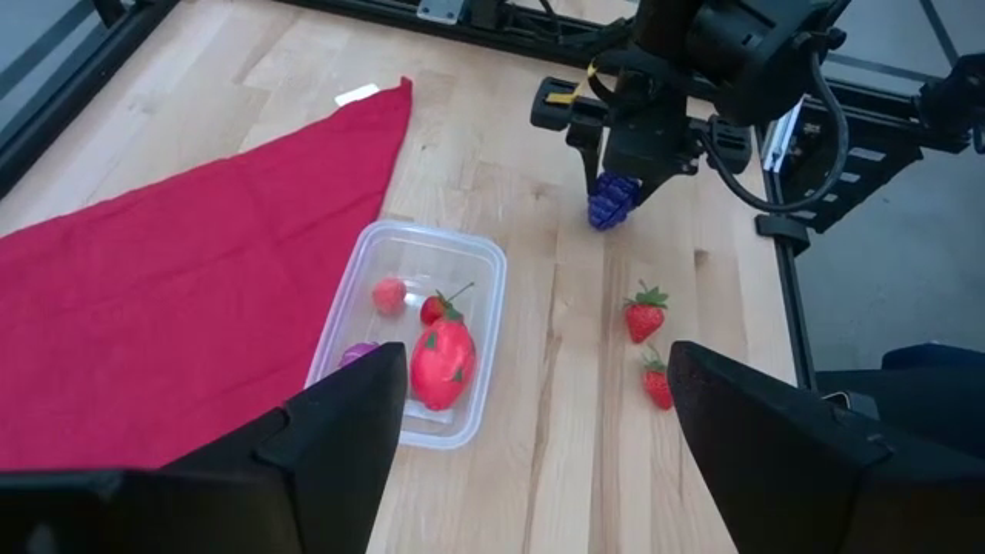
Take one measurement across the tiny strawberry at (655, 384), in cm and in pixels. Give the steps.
Real span ≈ 4.5 cm
Endpoints: (650, 357), (661, 408)
Span in the image = √((661 − 650)² + (408 − 357)²) = 52 px
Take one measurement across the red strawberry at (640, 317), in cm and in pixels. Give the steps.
Real span ≈ 4.6 cm
Endpoints: (630, 333), (659, 291)
Span in the image = √((659 − 630)² + (333 − 291)²) = 51 px
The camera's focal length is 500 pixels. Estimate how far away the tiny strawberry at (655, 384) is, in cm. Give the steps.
Depth = focal length × real span / span in the image = 500 × 4.5 / 52 = 43.3 cm
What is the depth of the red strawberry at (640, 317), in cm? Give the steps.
Depth = focal length × real span / span in the image = 500 × 4.6 / 51 = 45.1 cm
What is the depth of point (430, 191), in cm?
50.0
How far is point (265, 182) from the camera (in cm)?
47.3
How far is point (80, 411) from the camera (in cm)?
34.9
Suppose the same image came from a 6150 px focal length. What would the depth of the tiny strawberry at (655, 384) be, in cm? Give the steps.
Depth = focal length × real span / span in the image = 6150 × 4.5 / 52 = 532.2 cm
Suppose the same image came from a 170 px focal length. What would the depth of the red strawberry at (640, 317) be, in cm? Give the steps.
Depth = focal length × real span / span in the image = 170 × 4.6 / 51 = 15.3 cm
